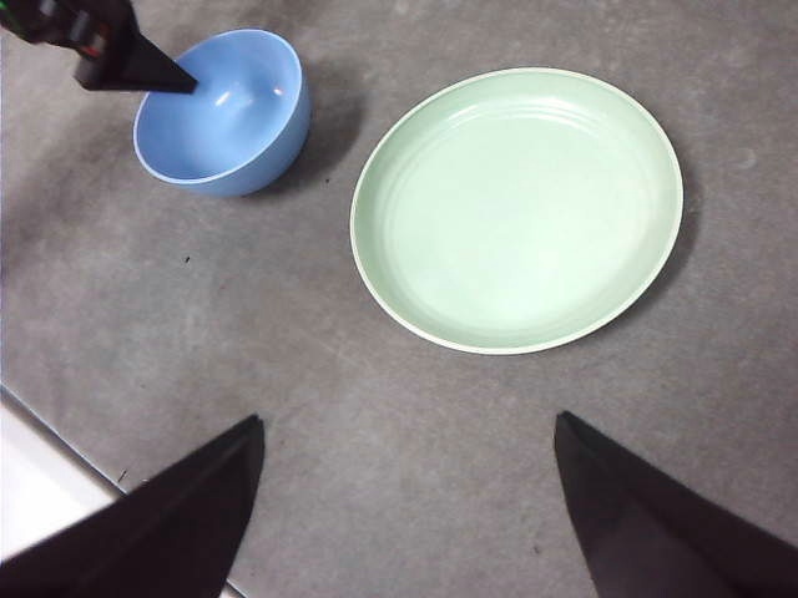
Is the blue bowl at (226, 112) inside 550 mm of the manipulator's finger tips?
Yes

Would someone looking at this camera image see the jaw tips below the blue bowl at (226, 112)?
Yes.

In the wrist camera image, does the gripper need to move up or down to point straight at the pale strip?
Down, as the camera sees it.

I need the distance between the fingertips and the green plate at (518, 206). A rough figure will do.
That's about 267 mm.

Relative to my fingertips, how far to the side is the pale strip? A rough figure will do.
For the pale strip: 249 mm to the left.

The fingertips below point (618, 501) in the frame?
No.

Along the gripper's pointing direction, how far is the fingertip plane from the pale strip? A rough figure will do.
209 mm from the fingertips.

